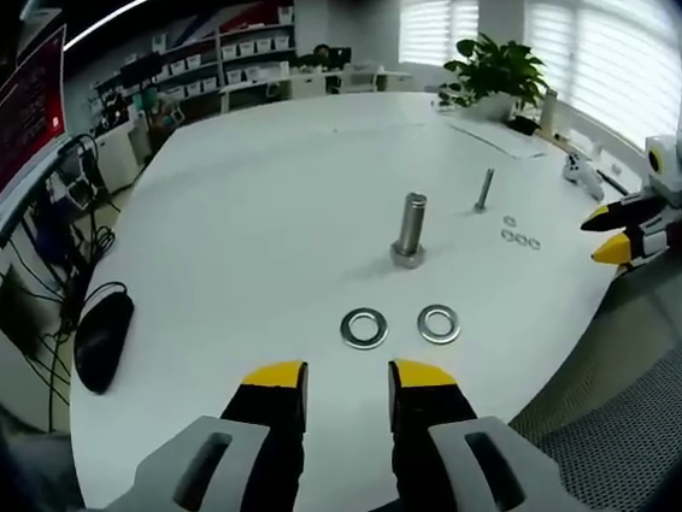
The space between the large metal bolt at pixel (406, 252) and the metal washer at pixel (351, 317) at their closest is 5.3 cm.
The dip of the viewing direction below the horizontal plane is 45 degrees.
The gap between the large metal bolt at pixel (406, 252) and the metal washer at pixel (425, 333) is 4.2 cm.
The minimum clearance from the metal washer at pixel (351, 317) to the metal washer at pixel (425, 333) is 2.4 cm.
